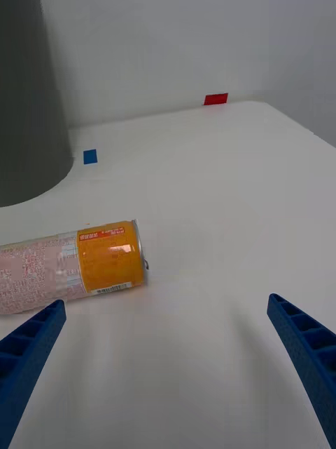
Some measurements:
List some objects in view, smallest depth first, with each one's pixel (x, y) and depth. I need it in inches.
- orange soda can: [106, 258], 7.8 in
- dark gray cylinder: [36, 155], 11.9 in
- blue tape piece: [89, 156], 15.4 in
- red tape piece: [217, 99], 20.0 in

